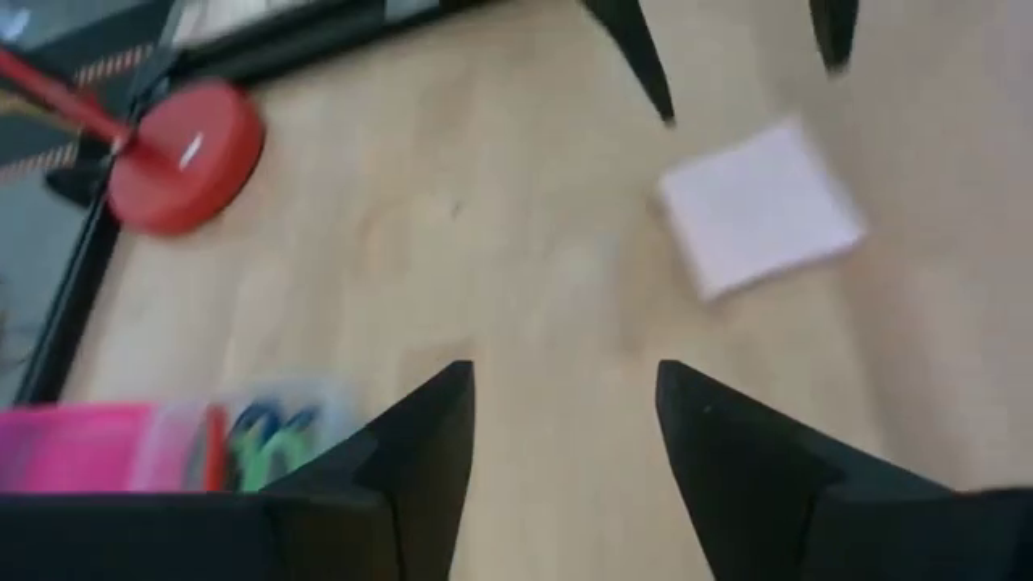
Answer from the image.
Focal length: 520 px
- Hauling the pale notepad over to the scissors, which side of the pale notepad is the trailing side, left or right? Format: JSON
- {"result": "right"}
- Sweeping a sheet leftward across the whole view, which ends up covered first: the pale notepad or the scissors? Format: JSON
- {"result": "the pale notepad"}
